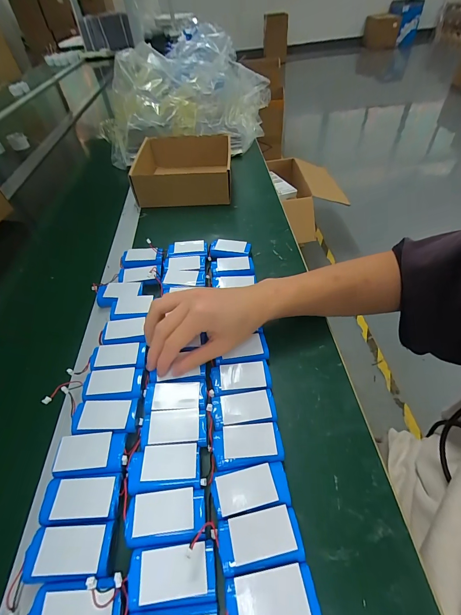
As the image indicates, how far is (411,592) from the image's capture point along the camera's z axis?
22.4 centimetres

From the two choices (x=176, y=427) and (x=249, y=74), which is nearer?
(x=176, y=427)

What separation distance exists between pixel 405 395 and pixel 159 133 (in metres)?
1.105

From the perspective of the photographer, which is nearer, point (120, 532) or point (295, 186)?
point (120, 532)

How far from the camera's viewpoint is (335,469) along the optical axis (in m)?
0.282

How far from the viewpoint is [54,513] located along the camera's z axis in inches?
9.80

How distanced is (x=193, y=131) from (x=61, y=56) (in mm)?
1882

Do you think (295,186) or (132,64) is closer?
(132,64)

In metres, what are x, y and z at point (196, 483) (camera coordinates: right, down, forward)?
(-0.031, 0.161, 0.265)

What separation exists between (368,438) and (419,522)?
14.6cm

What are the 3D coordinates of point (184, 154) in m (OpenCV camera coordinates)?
(-0.110, -0.365, 0.691)

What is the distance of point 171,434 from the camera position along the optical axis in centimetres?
29.0

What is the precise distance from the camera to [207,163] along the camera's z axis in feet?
2.309

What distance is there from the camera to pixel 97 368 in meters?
0.344

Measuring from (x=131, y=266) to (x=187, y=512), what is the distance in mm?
350

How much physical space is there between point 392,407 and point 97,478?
1.027 m

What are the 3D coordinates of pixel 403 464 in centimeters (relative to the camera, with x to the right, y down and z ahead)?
(24.9, 22.6, 41.7)

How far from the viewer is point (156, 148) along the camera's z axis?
2.236ft

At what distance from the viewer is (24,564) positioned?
23.2 cm

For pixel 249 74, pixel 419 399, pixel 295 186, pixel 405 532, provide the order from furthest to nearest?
pixel 295 186, pixel 419 399, pixel 249 74, pixel 405 532

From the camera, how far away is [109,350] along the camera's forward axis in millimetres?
360

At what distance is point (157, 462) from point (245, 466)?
8.3 cm

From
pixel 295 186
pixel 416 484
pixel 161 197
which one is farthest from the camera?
pixel 295 186
